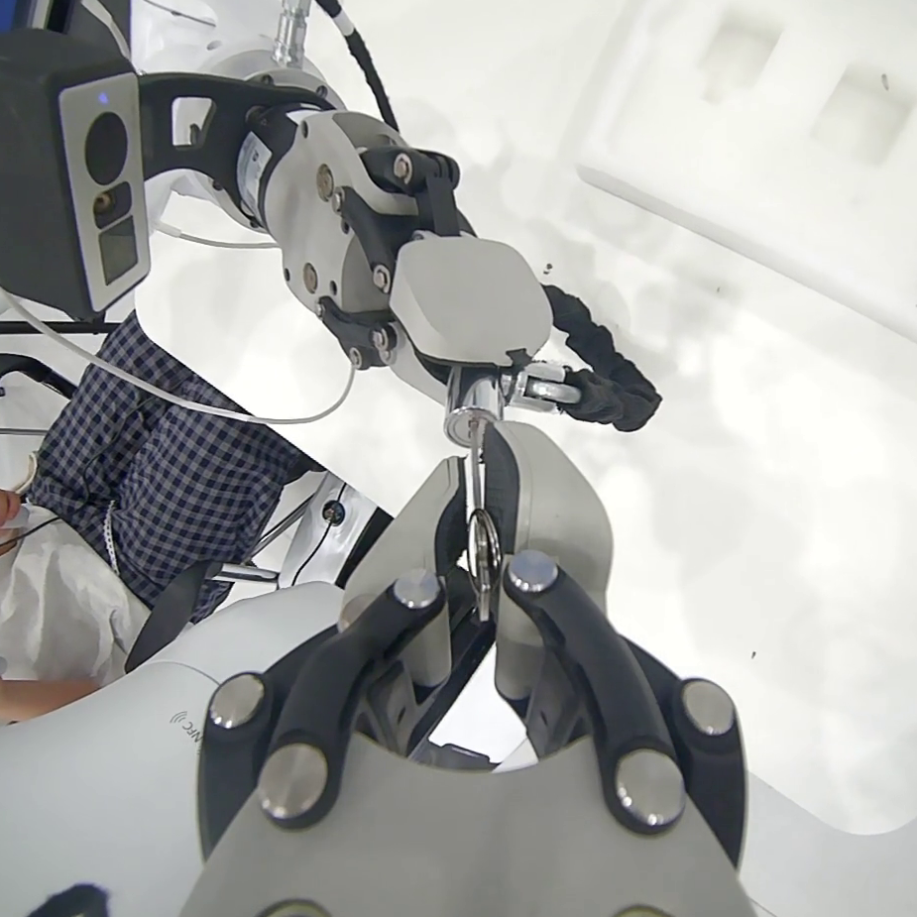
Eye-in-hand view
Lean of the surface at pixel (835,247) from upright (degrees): 86
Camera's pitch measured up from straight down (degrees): 28
